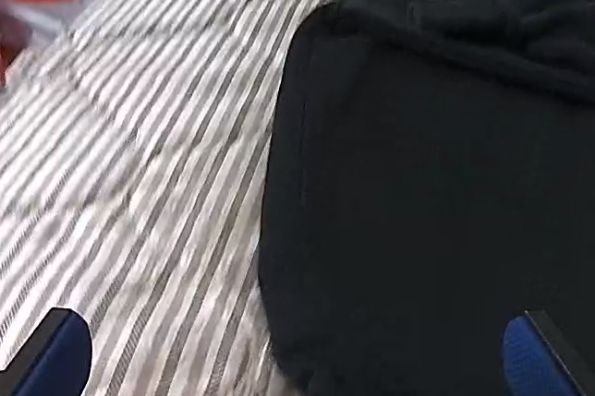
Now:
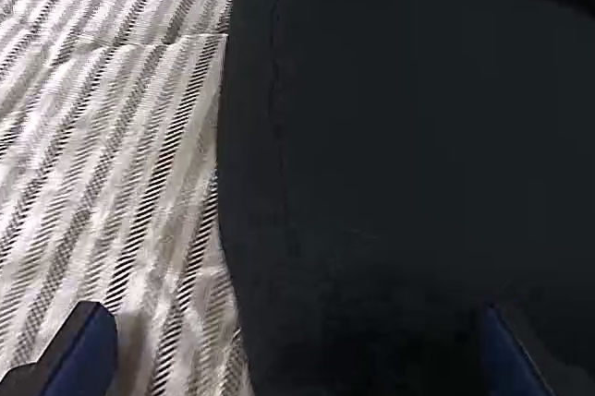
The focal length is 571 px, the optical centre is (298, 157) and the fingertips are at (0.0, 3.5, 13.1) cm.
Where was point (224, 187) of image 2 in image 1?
[268, 241]
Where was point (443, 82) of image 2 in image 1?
[424, 169]
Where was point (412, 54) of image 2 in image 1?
[403, 150]
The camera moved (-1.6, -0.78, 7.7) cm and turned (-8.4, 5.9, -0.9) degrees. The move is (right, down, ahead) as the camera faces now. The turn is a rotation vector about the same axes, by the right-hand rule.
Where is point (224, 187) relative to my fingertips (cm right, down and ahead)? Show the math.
In image 1: (268, 241)
Lens distortion: small
Without the rotation = (268, 241) rotated by (8.4, -5.9, 0.9) degrees = (208, 156)
Shift in y = 156 - 187 = -31 px
Pixels from centre = 156 - 157 = -1 px
Depth = (focal length × move down - pixels from centre × move ahead) / shift = (571 × (-0.78) - (-1) × 7.7) / (-31) = (-445.38 - (-7.7)) / (-31) = -437.68 / (-31) = 14.1 cm
Right of the camera = (x - centre x) × depth / focal length = (224 - 298) × 14.1 / 571 = -1.8 cm
Down from the camera = (y - centre y) × depth / focal length = (187 - 157) × 14.1 / 571 = 0.7 cm
From the fingertips = (right, down, depth) - fingertips = (-1.8, 0.7, 14.1) - (0.0, 3.5, 13.1) = (-1.8, -2.8, 1.0) cm
If I closed now, would that point be between the fingertips? no
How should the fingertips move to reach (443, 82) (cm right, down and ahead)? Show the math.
In image 1: (424, 169)
Lens distortion: small
Without the rotation = (424, 169) rotated by (8.4, -5.9, 0.9) degrees = (365, 87)
Shift in x = 365 - 443 = -78 px
Pixels from centre = 365 - 298 = 67 px
Depth = (focal length × move right - pixels from centre × move ahead) / shift = (571 × (-1.6) - 67 × 7.7) / (-78) = (-913.6 - 515.9) / (-78) = -1429.5 / (-78) = 18.3 cm
Right of the camera = (x - centre x) × depth / focal length = (443 - 298) × 18.3 / 571 = 4.6 cm
Down from the camera = (y - centre y) × depth / focal length = (82 - 157) × 18.3 / 571 = -2.4 cm
From the fingertips = (right, down, depth) - fingertips = (4.6, -2.4, 18.3) - (0.0, 3.5, 13.1) = (4.6, -5.9, 5.2) cm
If I closed now, would that point be between the fingertips? no
